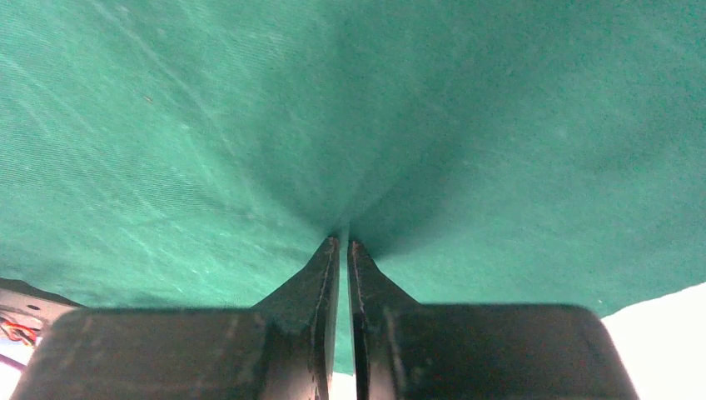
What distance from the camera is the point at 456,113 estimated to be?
98mm

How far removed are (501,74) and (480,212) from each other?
0.055 meters

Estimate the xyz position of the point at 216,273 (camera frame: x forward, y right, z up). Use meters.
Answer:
(0.171, -0.063, -0.033)

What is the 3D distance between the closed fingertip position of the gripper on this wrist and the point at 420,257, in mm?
34

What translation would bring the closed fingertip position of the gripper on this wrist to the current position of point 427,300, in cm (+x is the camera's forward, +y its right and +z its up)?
(3.0, 4.2, -3.0)

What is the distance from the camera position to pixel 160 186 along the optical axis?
127 mm

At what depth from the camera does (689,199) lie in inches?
4.66

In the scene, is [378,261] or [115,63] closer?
[115,63]

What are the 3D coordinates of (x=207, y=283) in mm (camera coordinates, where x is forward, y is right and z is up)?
(180, -71, -40)

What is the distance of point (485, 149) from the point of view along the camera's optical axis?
0.352 ft

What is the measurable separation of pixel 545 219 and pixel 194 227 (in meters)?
0.135

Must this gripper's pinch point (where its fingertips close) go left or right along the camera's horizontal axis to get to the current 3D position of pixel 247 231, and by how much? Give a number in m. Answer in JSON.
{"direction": "left", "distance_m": 0.038}

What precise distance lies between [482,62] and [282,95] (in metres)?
0.051

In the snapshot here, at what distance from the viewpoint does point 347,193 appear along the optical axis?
12.5cm

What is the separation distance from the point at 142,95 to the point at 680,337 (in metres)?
0.252

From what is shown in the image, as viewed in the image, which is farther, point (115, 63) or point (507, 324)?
point (115, 63)

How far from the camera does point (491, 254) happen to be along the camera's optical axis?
14.8cm

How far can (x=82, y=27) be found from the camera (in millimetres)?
85

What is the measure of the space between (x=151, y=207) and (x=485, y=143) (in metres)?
0.121

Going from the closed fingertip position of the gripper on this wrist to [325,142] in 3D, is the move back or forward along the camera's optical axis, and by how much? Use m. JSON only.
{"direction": "back", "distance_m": 0.041}

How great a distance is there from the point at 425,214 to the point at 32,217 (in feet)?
0.515

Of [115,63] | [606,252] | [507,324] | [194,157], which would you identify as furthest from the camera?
[606,252]

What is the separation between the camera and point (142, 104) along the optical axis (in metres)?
0.101

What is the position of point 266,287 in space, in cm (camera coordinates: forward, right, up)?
(18.0, -4.1, -4.2)

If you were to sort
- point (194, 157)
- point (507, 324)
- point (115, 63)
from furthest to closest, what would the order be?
point (194, 157) → point (115, 63) → point (507, 324)

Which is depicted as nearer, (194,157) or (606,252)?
(194,157)

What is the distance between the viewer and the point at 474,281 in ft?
0.538
